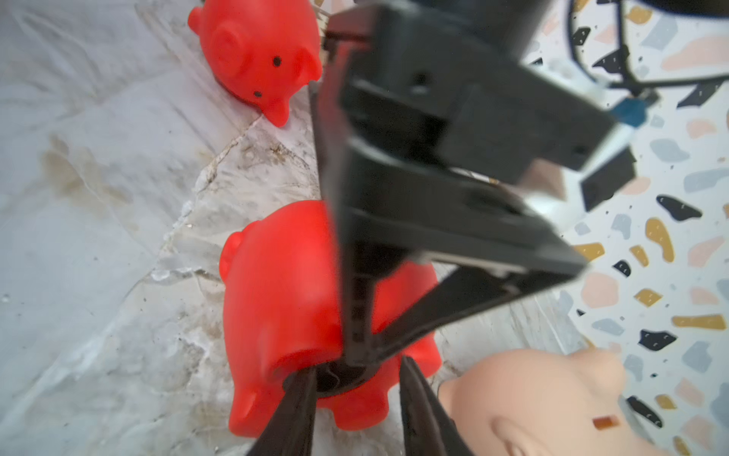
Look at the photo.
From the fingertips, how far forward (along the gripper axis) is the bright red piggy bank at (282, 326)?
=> 11 mm.
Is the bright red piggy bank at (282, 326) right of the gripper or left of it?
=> Left.
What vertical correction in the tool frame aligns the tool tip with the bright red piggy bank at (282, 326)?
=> Up by 9 mm.
